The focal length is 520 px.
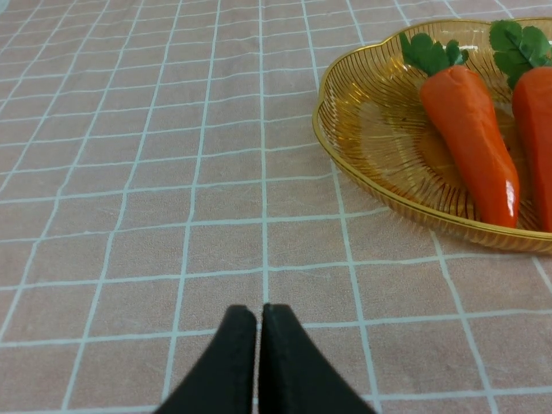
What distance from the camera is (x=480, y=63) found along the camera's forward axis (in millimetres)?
402

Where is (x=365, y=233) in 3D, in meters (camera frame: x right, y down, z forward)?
(0.052, 0.015, 0.304)

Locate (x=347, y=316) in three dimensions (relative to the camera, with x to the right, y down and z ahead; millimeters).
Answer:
(35, 55, 260)

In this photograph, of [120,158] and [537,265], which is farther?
[120,158]

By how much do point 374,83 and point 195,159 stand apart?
14.5cm

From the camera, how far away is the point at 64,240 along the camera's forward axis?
0.322 meters

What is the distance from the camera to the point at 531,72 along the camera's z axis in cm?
34.5

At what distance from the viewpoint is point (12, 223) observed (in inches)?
13.38

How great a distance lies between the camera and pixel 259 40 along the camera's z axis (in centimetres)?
52.1

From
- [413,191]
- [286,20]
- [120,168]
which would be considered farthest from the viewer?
[286,20]

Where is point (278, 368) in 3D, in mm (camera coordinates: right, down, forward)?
(0, 27, 88)

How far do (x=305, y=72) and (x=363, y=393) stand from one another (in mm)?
307

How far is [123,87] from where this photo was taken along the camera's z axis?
47.4 cm

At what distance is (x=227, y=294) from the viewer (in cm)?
27.9

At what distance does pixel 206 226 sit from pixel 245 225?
0.081ft

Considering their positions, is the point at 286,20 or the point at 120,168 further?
the point at 286,20

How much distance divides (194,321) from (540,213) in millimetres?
189

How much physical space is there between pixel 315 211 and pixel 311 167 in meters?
0.046

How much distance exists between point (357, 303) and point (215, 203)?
0.390 feet

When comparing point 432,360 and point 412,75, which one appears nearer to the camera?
point 432,360

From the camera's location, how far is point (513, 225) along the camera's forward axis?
277 millimetres

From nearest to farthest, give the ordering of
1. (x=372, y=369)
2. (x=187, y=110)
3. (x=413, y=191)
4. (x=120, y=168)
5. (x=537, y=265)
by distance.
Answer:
(x=372, y=369) < (x=537, y=265) < (x=413, y=191) < (x=120, y=168) < (x=187, y=110)

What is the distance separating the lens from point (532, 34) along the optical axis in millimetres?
377
